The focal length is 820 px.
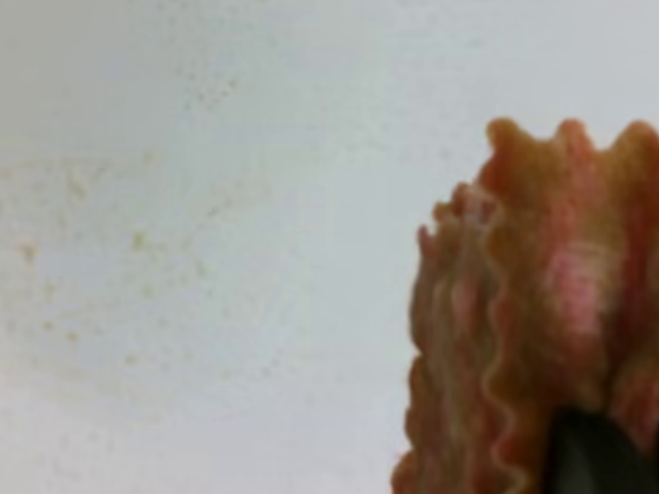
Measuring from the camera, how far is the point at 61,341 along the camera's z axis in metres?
0.269

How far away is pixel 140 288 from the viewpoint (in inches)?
10.78

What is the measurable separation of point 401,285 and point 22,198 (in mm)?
131

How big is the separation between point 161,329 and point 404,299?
0.085 meters

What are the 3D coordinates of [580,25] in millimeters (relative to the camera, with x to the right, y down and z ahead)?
(89, -79, 302)

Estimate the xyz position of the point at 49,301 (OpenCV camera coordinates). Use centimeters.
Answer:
(-9.2, 1.8, 26.8)

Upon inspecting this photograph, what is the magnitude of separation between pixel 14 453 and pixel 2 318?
45mm

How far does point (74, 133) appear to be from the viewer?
0.266 meters

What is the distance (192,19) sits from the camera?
10.88 inches

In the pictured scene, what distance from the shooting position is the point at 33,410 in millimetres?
268

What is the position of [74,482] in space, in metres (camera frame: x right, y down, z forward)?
(-0.085, 0.078, 0.271)

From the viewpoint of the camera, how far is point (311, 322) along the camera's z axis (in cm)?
28.5

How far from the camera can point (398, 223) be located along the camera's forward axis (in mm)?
289

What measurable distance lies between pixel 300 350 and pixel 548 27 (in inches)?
5.66

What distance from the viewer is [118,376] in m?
0.273

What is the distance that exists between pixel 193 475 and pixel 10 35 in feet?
0.512

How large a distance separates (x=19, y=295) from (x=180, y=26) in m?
0.103

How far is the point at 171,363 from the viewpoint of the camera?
276 mm
